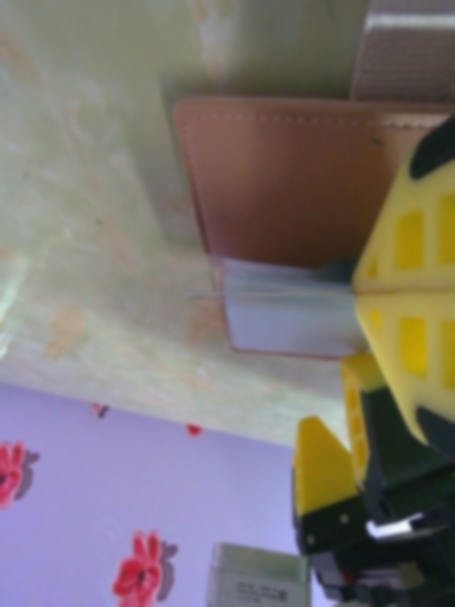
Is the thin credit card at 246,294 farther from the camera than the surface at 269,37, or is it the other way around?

The thin credit card at 246,294

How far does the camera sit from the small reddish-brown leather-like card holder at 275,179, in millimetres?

101 mm

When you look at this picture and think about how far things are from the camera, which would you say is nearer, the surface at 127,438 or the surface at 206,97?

The surface at 206,97

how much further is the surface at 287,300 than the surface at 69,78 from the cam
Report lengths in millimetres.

48 mm

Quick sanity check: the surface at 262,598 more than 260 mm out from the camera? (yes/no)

No

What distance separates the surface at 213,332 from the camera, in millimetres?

229 mm

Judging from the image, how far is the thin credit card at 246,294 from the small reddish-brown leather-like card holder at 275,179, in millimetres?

56 mm

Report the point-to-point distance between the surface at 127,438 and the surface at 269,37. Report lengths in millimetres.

659 mm

